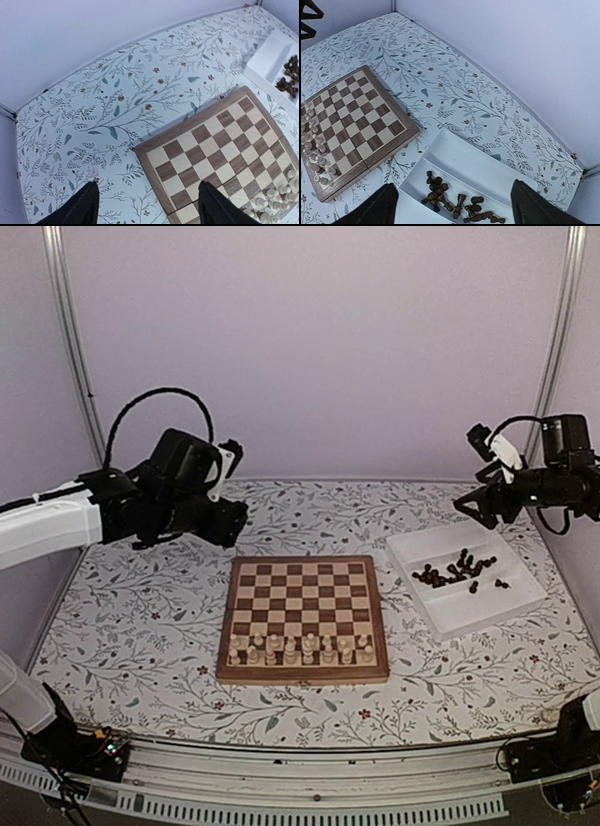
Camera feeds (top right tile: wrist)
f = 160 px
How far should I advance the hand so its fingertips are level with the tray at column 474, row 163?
0.203m
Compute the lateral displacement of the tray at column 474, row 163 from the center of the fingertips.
Right 0.052m
